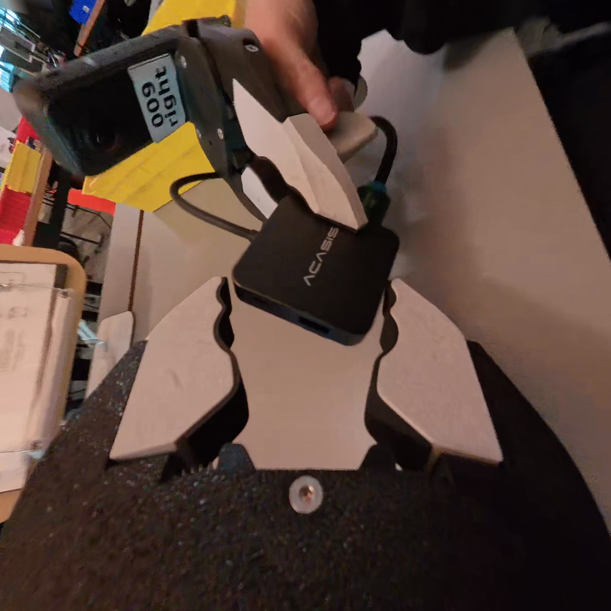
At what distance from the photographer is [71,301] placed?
0.394m

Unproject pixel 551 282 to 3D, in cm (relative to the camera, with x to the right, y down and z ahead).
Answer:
(13.3, -1.2, 15.0)

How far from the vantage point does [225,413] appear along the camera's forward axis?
6.9 cm

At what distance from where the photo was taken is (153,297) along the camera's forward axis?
0.457m

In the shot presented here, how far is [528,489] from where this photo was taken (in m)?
0.053

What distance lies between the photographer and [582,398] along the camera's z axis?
0.441 feet

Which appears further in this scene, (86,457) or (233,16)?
(233,16)

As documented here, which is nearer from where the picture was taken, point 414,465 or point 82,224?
point 414,465

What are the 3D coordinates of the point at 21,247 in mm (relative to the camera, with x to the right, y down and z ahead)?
(-406, -83, 403)

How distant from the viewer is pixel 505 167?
0.174 metres

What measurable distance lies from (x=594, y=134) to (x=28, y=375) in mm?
598

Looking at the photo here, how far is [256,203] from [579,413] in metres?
0.208

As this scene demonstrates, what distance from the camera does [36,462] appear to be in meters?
0.342

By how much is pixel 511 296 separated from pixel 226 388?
0.166m

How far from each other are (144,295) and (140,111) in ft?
1.244

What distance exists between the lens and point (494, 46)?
193 mm

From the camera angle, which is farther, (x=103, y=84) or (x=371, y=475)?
(x=103, y=84)

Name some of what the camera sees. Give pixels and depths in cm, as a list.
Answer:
- black square switch [314, 282]: 11.6 cm
- plug [372, 199]: 14.1 cm
- grey table [481, 293]: 17.0 cm
